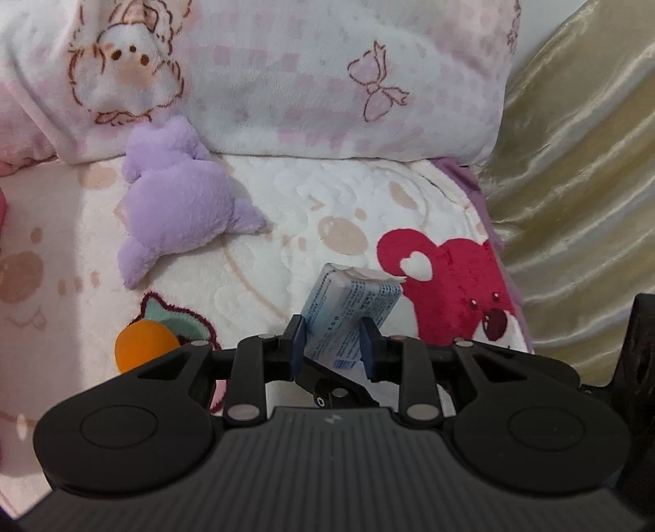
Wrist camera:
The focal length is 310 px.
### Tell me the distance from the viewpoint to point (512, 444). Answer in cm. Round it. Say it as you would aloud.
four centimetres

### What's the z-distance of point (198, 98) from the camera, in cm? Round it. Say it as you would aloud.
twenty centimetres

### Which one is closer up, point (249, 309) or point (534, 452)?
point (534, 452)

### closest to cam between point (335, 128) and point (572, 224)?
point (335, 128)

